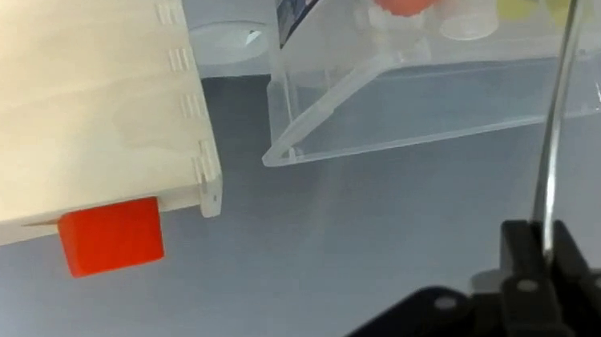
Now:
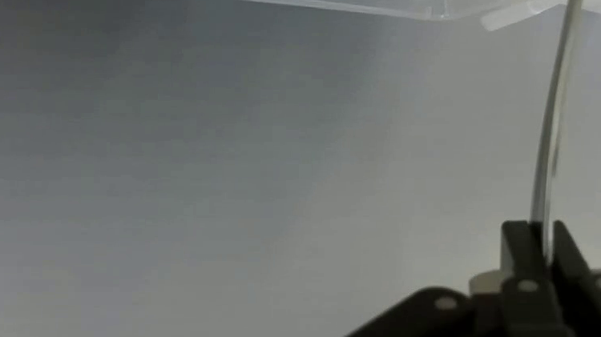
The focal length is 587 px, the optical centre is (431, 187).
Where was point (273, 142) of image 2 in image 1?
[465, 235]
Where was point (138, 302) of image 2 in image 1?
out of view
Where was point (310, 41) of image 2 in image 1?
[484, 143]
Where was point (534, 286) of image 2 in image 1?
on the gripper
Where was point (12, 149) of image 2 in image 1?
[283, 273]
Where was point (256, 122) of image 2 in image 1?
[449, 221]
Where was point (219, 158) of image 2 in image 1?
[424, 256]
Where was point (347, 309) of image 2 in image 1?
out of view
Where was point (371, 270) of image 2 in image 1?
out of view
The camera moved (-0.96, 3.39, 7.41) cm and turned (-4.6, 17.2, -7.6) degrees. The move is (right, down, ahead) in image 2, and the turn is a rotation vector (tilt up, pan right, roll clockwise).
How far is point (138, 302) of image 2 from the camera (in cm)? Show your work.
Match in image 1: out of view, so can't triangulate
Depth ~ 43.9 cm
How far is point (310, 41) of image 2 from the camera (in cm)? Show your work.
Match in image 1: (484, 143)
Lens distortion: small
Without the rotation = (484, 143) rotated by (4.6, -17.2, 7.6) degrees = (315, 90)
Disparity in y = 90 - 41 = 49 px
Pixels from centre = 90 - 187 = -97 px
Depth = (focal length * move down - pixels from centre * move ahead) / disparity = (587 * 3.39 - (-97) * 7.41) / 49 = (1989.93 - (-718.77)) / 49 = 2708.7 / 49 = 55.3 cm
